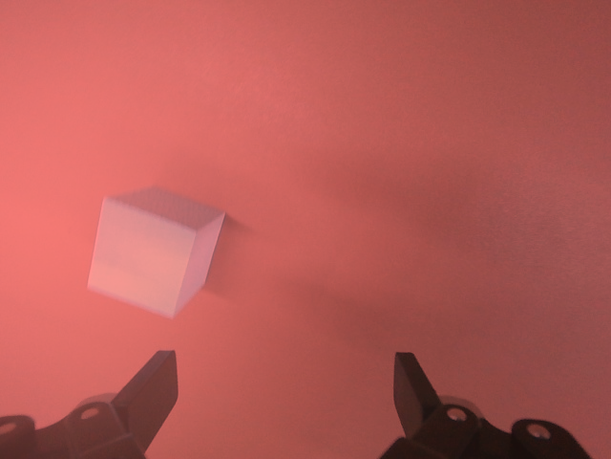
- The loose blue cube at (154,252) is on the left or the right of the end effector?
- left
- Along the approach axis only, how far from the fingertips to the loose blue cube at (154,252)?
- roughly 2.6 in
